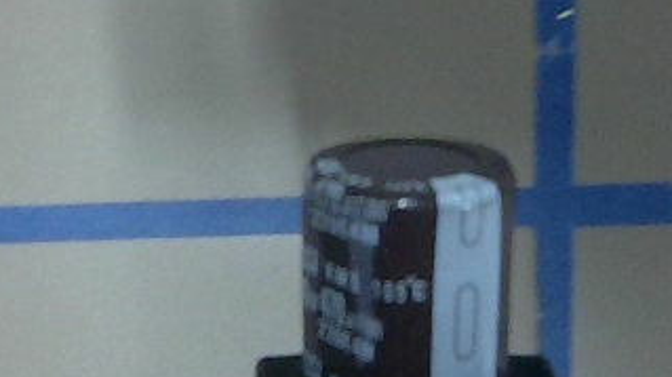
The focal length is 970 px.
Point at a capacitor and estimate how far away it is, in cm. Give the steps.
Position in the image: (409, 220)
Opposite edges: (304, 339), (504, 346)
Span in pixels = √((504 - 304)² + (346 - 339)²) = 200 px
Actual span ≈ 2.9 cm
Distance from the camera = focal length × actual span / span in pixels = 970 × 2.9 / 200 = 14.1 cm
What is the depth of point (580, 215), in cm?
24.2
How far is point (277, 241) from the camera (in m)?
0.246
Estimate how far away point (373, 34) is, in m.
0.237
